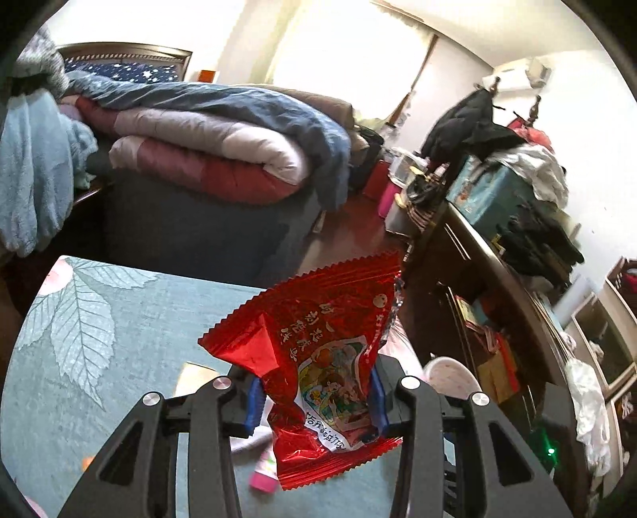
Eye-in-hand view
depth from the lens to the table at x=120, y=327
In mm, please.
Roughly 206 mm from the viewpoint.
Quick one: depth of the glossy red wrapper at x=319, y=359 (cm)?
Maybe 9.4 cm.
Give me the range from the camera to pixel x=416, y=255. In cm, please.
It's about 144.1 cm away.
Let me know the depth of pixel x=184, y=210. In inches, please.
Close to 19.5 in.
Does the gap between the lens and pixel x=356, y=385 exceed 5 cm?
Yes
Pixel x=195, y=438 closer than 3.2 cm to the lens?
No
